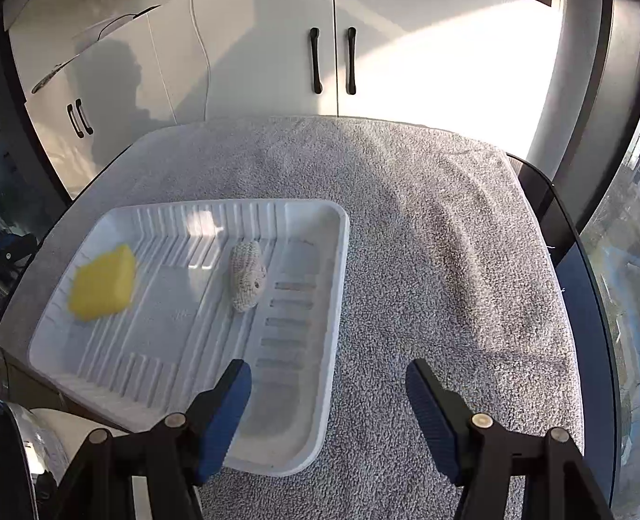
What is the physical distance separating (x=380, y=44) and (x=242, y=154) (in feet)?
0.972

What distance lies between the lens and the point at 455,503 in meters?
0.106

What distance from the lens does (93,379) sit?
0.165 metres

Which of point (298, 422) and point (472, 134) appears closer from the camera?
point (298, 422)

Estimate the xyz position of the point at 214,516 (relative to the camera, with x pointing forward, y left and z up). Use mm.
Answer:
(109, 64, -147)

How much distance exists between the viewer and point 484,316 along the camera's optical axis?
183 millimetres

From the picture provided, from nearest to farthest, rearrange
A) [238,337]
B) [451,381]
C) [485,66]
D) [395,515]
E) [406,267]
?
[395,515] → [451,381] → [238,337] → [406,267] → [485,66]

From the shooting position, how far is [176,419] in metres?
0.068

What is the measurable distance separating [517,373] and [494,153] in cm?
33.2

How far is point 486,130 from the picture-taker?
0.435 meters

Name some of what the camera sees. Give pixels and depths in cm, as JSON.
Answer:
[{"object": "tray", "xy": [327, 340], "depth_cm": 15.2}]

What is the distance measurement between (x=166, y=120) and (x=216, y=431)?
716 mm

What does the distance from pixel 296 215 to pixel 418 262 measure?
10.6cm

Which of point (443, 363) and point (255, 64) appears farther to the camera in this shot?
point (255, 64)

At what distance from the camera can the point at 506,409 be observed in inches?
5.49

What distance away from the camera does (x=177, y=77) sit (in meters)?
0.473

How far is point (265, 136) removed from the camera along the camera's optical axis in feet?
1.284

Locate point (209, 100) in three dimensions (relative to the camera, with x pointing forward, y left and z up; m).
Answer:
(0.514, 0.233, 0.344)
